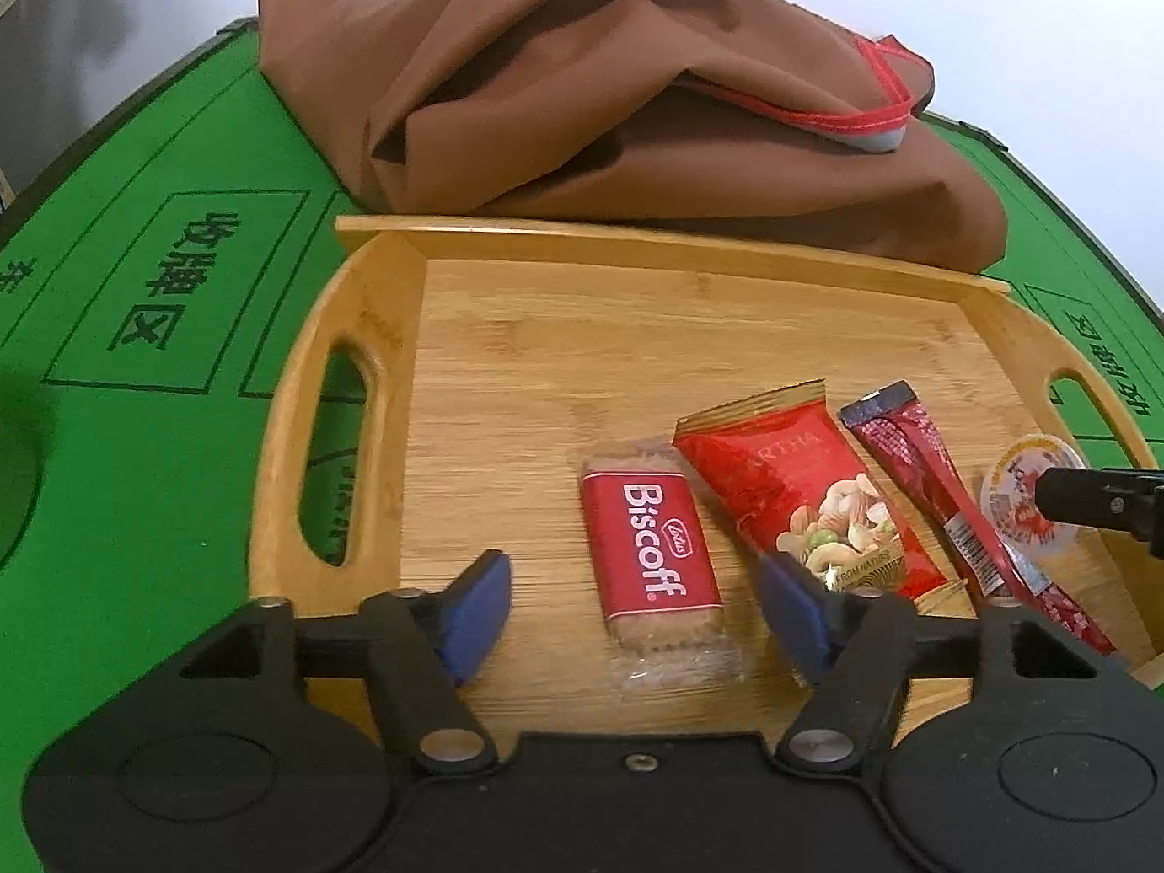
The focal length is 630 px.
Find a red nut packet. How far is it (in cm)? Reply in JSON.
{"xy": [796, 490], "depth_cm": 17.3}
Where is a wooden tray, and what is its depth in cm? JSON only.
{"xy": [506, 349], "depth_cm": 23.6}
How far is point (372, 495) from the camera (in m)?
0.17
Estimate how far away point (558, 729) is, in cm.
14.8
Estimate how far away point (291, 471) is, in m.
0.15
